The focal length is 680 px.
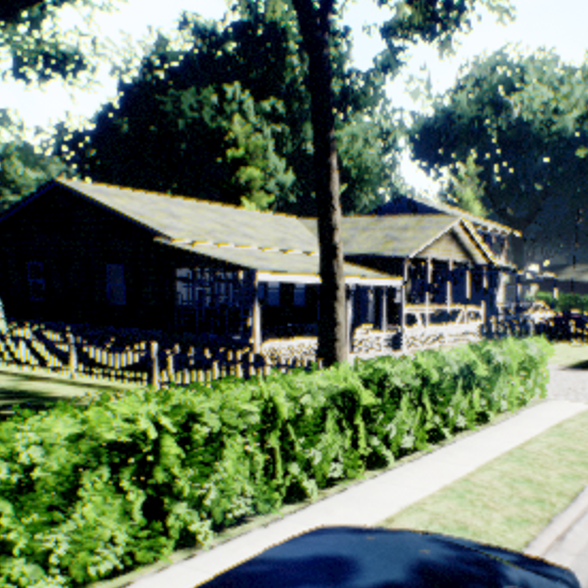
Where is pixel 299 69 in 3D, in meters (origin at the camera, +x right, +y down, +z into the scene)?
(1.22, -20.31, 71.49)

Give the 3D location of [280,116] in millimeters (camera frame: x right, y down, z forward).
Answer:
(-645, -15799, 70135)

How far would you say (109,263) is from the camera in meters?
29.4

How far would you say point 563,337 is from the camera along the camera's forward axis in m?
39.4

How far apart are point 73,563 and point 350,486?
465 centimetres

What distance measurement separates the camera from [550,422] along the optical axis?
593 inches

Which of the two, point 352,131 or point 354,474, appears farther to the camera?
point 352,131

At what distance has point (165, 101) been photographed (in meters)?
64.7

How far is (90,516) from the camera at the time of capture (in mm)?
6576

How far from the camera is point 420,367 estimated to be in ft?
41.0

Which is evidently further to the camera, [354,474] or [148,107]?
[148,107]

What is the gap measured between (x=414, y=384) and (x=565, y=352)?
2562 centimetres

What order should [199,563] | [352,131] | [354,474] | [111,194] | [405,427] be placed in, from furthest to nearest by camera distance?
[352,131] → [111,194] → [405,427] → [354,474] → [199,563]

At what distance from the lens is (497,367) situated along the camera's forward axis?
15.5 m

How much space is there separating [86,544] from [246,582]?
367cm

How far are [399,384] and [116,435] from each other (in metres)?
5.52

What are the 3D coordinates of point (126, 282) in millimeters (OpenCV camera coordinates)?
(-6344, -145, 28877)

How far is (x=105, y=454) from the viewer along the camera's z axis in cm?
665

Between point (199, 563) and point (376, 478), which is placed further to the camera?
point (376, 478)

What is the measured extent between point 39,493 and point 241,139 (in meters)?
55.3

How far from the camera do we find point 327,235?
1694 cm

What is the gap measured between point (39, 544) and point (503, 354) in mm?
12018

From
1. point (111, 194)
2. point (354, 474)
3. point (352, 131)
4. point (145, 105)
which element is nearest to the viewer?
point (354, 474)
